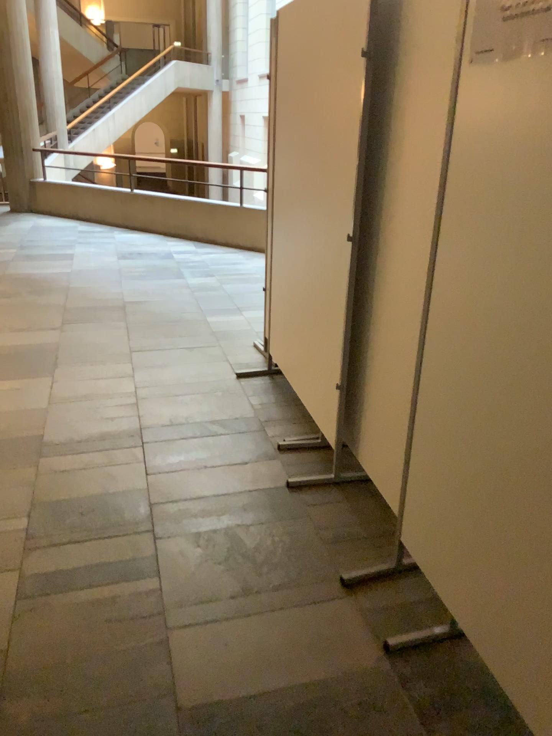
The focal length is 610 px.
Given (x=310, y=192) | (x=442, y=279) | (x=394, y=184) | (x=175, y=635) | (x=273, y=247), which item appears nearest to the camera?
(x=442, y=279)

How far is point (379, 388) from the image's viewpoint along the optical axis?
226cm

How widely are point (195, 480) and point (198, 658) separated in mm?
941

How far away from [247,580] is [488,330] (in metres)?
1.18

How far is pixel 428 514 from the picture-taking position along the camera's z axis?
184 centimetres

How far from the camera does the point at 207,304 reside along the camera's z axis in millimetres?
4984

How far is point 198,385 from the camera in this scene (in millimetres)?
3516

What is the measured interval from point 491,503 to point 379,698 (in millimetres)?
631

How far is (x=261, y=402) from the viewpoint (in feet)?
10.9

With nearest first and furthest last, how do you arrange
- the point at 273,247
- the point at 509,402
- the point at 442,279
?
1. the point at 509,402
2. the point at 442,279
3. the point at 273,247

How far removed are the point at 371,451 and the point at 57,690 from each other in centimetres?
132

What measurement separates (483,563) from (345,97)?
1619 mm

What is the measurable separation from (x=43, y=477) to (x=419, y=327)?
5.68 ft

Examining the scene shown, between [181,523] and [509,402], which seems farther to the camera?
[181,523]

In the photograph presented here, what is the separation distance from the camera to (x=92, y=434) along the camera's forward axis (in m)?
2.96

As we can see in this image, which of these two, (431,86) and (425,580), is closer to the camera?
(431,86)

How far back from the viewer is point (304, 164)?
2791mm

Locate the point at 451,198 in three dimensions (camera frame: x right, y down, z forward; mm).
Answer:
(458, -440, 1599)

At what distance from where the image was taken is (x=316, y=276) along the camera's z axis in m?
2.63

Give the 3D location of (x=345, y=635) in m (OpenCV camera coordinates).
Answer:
(0.21, 0.82, 1.85)

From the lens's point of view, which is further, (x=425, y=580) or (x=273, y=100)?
(x=273, y=100)

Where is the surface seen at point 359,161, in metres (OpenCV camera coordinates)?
(0.29, -0.72, 2.15)

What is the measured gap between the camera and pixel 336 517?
2.40 meters
